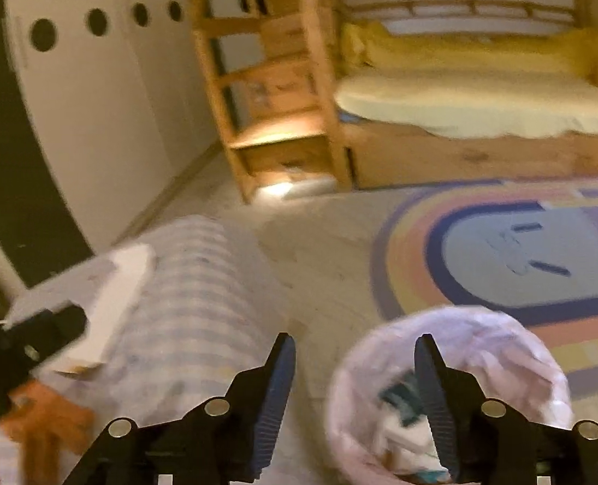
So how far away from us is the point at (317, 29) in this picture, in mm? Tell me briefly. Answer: The point at (317, 29) has a depth from the camera of 993 mm.
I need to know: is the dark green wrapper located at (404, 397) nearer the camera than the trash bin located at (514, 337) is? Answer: Nope.
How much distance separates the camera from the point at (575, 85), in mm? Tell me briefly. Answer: In this image, the depth of the point at (575, 85) is roughly 1121 mm.
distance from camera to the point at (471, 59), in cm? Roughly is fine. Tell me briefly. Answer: The camera sees the point at (471, 59) at a depth of 164 cm.
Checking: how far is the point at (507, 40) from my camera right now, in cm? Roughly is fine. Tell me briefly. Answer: Relative to the camera, the point at (507, 40) sits at a depth of 176 cm.
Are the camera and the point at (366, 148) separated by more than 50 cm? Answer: Yep.
